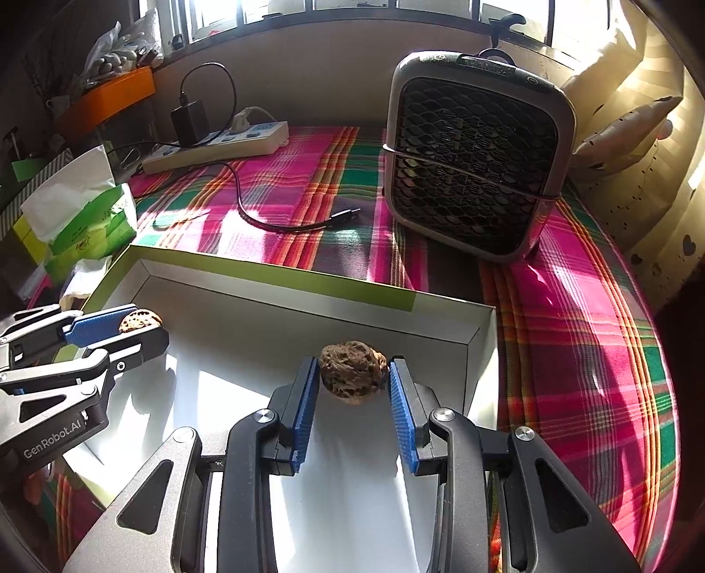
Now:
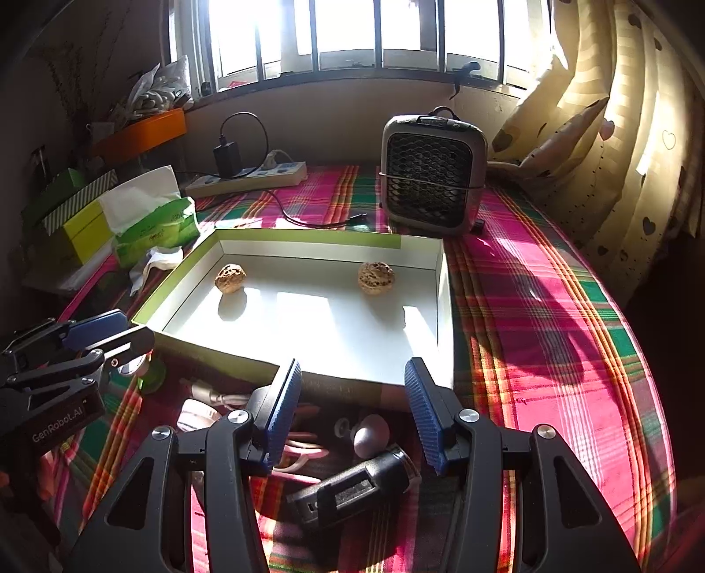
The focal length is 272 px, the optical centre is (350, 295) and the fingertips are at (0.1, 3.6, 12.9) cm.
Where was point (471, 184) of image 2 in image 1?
[546, 190]
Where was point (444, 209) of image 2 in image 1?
[491, 223]
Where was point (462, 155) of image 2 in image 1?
[537, 135]
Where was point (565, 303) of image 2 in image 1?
[628, 393]
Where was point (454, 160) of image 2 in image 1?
[522, 141]
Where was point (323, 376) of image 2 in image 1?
out of view
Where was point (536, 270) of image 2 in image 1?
[602, 332]
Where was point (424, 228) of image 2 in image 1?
[452, 245]
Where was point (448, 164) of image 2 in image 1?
[511, 146]
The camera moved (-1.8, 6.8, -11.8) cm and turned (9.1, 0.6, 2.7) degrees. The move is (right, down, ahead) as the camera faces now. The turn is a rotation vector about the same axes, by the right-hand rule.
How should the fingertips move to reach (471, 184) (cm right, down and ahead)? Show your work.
Same point in image 1: (546, 190)
Lens distortion: too large to triangulate
Depth: about 24.1 cm
Right of the camera: about 12.4 cm
Down from the camera: about -11.4 cm
From the fingertips = (right, down, depth) - fingertips = (12.4, -11.4, 24.1) - (0.1, 3.6, 12.9) = (12.3, -15.0, 11.2) cm
Between the fingers? no
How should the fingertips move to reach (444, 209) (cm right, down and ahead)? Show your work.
Same point in image 1: (491, 223)
Lens distortion: large, but it has little effect on this depth
With the camera's turn undone = (491, 223) rotated by (-9.1, -0.6, -2.7) degrees = (481, 262)
Shift in y = 262 - 209 = 53 px
Pixels from centre = 262 - 295 = -33 px
Depth = (focal length * move down - pixels from centre * move ahead) / shift = (272 * 6.8 - (-33) * (-11.8)) / 53 = (1849.6 - 389.4) / 53 = 1460.2 / 53 = 27.6 cm
Right of the camera: about 10.3 cm
Down from the camera: about -9.5 cm
From the fingertips = (right, down, depth) - fingertips = (10.3, -9.5, 27.6) - (0.1, 3.6, 12.9) = (10.2, -13.1, 14.7) cm
Between the fingers? no
